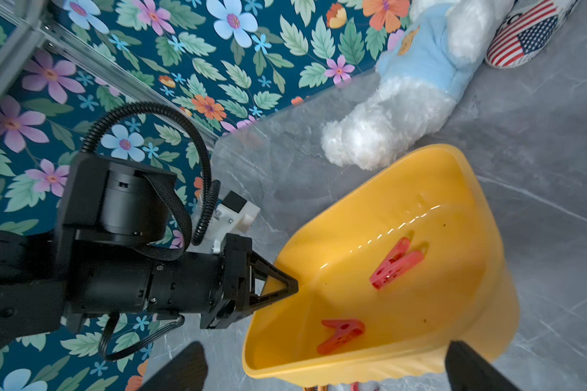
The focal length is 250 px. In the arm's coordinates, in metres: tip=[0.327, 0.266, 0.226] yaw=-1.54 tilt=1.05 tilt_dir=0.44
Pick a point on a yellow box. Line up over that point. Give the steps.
Yellow box: at (401, 211)
Where the gripper would land: (439, 351)
Offset right in the image: about 0.000 m
Offset up in the image: about 0.123 m
Image right, in the arm's axes = (cos(yaw), sin(yaw)) = (cos(-1.54), sin(-1.54)) = (0.031, -1.000)
Image up, in the arm's axes = (-sin(yaw), cos(yaw)) = (1.000, 0.031)
Move = offset right * image right + offset up * image up = 0.000 * (0.031, -1.000) + 0.123 * (1.000, 0.031) = (0.123, 0.004) m
New position = tip + move = (0.327, 0.266) + (0.123, 0.004) = (0.450, 0.270) m
Distance to move = sqrt(0.123^2 + 0.004^2) = 0.123 m
Lined up to begin with (within 0.02 m)? 0.123 >= 0.02, so no
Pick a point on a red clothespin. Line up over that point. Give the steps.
Red clothespin: at (398, 263)
Where the gripper would land: (439, 351)
Offset right in the image: about -0.013 m
Offset up in the image: about 0.075 m
Image right, in the arm's axes = (cos(yaw), sin(yaw)) = (cos(-1.54), sin(-1.54)) = (0.031, -1.000)
Image up, in the arm's axes = (-sin(yaw), cos(yaw)) = (1.000, 0.031)
Move = offset right * image right + offset up * image up = -0.013 * (0.031, -1.000) + 0.075 * (1.000, 0.031) = (0.075, 0.015) m
New position = tip + move = (0.327, 0.266) + (0.075, 0.015) = (0.402, 0.281) m
Distance to move = sqrt(0.075^2 + 0.015^2) = 0.076 m
Lined up to begin with (within 0.02 m)? 0.076 >= 0.02, so no
